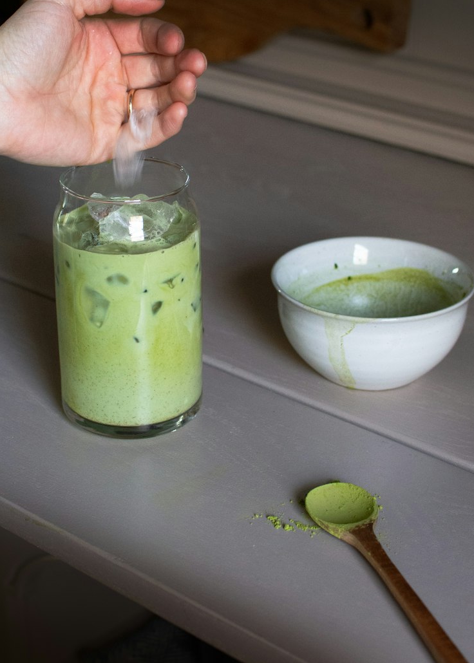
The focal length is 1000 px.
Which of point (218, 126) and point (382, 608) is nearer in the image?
point (382, 608)

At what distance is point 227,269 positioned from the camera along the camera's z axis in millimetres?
963

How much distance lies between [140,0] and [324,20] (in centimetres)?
74

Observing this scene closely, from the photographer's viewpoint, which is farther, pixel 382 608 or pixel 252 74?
pixel 252 74

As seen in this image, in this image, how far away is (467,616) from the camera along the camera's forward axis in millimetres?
560

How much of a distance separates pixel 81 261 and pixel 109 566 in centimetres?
19

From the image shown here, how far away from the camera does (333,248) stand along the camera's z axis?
0.83m

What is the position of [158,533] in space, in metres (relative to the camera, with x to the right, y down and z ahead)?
(-0.05, 0.12, 0.62)

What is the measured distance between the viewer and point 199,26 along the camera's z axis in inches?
61.0

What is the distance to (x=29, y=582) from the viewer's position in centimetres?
113

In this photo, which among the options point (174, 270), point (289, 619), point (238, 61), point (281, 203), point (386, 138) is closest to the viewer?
point (289, 619)

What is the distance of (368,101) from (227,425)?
0.87 meters

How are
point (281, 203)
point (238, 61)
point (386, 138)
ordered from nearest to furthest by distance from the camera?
point (281, 203), point (386, 138), point (238, 61)

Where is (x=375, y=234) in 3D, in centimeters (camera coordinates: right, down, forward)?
(14, -10, 104)

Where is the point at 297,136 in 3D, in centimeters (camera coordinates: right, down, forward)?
(8, -27, 138)

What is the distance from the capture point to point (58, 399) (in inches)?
29.8

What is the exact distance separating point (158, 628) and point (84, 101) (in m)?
0.67

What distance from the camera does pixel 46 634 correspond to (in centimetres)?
117

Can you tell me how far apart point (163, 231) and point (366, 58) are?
94 cm

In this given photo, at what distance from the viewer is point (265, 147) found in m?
1.32

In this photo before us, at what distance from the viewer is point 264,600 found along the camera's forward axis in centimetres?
57

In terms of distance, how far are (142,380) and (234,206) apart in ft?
1.55

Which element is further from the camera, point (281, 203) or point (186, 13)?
point (186, 13)
